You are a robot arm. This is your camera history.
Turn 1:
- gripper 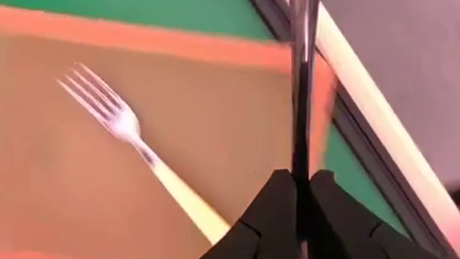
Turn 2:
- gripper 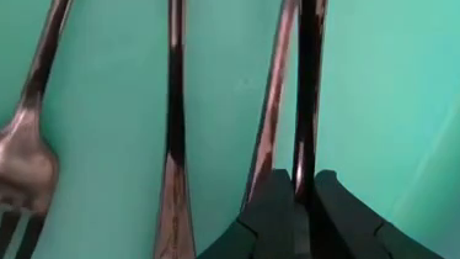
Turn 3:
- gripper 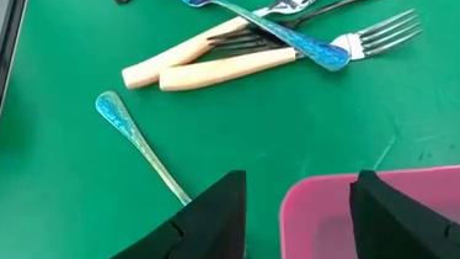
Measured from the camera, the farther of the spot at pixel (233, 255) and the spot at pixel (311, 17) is the spot at pixel (311, 17).
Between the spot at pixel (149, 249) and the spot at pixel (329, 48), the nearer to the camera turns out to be the spot at pixel (149, 249).
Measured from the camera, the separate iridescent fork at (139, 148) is 32.2 cm away.
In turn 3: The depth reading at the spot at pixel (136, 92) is 34.7 cm.
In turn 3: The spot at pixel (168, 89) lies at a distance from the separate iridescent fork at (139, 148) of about 5.2 cm.
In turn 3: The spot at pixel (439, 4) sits 28.9 cm from the camera.
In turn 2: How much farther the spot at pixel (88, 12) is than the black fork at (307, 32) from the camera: 2.8 cm.
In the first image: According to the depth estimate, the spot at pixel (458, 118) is 101.0 cm from the camera.
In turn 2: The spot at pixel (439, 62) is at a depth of 15.6 cm.
